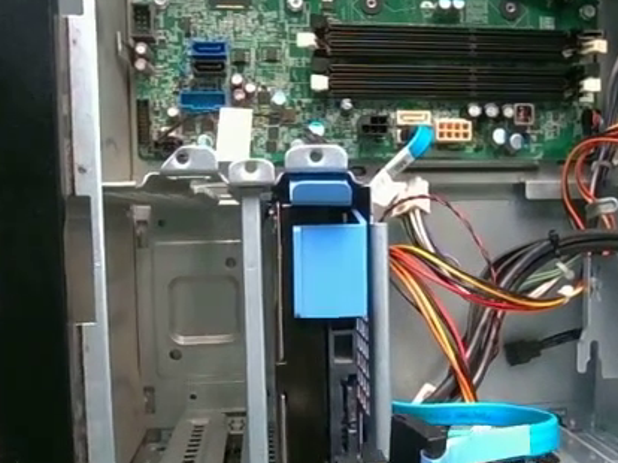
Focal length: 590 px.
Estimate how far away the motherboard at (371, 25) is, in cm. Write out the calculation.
Actual span ~ 24.1 cm
Endpoints: (132, 25), (594, 25)
Span in pixels = 594 - 132 = 462 px
Depth = focal length * actual span / span in pixels = 590 * 24.1 / 462 = 30.8 cm
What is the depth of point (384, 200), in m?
0.254
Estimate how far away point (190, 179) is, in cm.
17.7
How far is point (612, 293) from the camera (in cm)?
28.3
